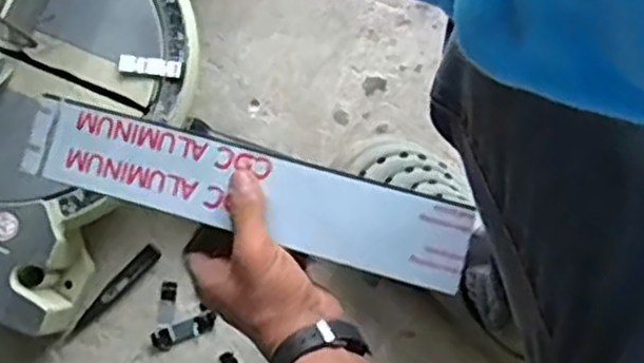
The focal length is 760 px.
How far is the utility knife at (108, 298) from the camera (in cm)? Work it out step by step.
Edges: (66, 338), (157, 248)
Real span across the view ~ 13.0 cm
Apparent span = sqrt((157 - 66)**2 + (338 - 248)**2) = 128 px
Distance = focal length * real span / apparent span = 760 * 13.0 / 128 = 77.2 cm
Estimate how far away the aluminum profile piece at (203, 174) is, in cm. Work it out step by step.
Edges: (31, 134), (468, 251)
Real span across the view ~ 33.4 cm
Apparent span = sqrt((468 - 31)**2 + (251 - 134)**2) = 452 px
Distance = focal length * real span / apparent span = 760 * 33.4 / 452 = 56.2 cm
